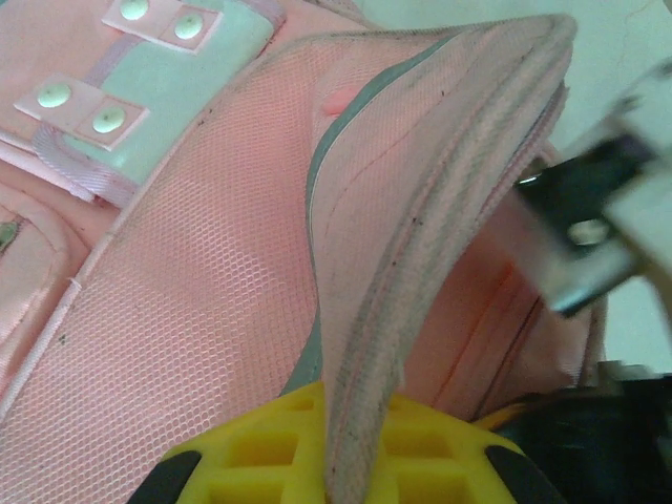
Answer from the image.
Prompt: Tell me the distance from the camera to the spot at x=360, y=469.
Response: approx. 58 millimetres

Prompt: depth of the spot at x=278, y=429
Response: approx. 71 millimetres

Prompt: I need to know which of the spot at x=166, y=444 and the spot at x=485, y=485 is farther from the camera.
Response: the spot at x=166, y=444

Prompt: So how far away from us is the spot at x=249, y=433 in this picture?
Response: approx. 70 millimetres

